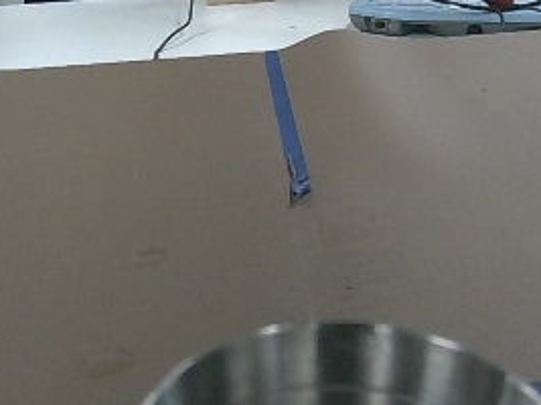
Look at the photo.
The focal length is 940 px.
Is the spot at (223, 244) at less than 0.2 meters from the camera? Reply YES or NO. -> NO
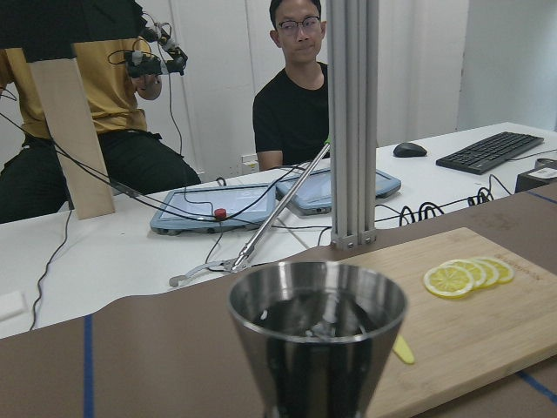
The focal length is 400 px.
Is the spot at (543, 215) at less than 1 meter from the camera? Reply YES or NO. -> YES
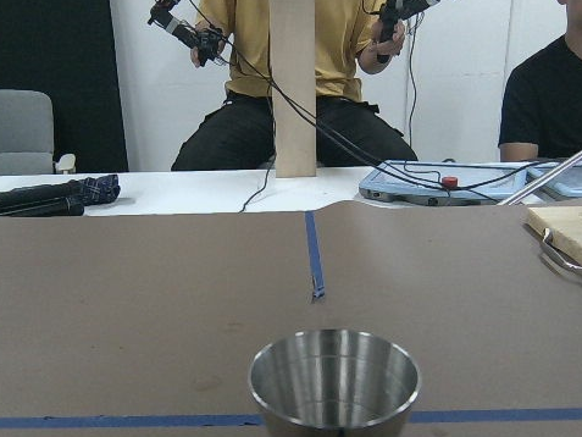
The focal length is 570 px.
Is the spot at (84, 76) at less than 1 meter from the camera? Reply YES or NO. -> NO
